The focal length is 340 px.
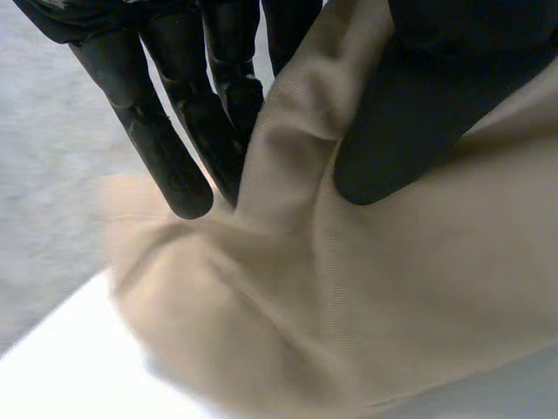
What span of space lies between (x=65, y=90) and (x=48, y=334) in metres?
0.41

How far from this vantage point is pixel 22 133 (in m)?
0.54

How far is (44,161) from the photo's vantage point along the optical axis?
0.55 m

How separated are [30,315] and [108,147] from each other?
310 mm

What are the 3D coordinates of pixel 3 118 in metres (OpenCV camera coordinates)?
(-0.425, -0.145, 0.523)

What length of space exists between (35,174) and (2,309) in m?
0.21

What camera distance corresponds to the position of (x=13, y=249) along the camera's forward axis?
503 millimetres

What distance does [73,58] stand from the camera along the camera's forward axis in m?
0.62

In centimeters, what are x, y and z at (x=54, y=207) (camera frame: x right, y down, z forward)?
(-36.7, -0.8, 55.3)

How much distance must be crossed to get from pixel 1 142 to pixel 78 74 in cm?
18.8

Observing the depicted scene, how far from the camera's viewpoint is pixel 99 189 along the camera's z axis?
612 millimetres

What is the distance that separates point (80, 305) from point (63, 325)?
39 mm

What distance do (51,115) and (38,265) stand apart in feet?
0.83

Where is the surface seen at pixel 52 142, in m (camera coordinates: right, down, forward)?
(-0.380, -0.116, 0.567)

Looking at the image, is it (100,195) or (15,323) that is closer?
(15,323)

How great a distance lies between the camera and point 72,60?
24.26 inches

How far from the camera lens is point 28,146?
1.771ft

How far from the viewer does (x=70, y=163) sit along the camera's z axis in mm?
582

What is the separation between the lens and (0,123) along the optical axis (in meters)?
0.52

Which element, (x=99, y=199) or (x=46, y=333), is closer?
(x=46, y=333)
